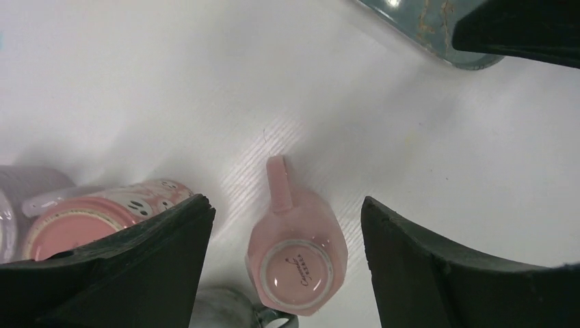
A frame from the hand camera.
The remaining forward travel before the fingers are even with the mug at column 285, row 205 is 36 millimetres.
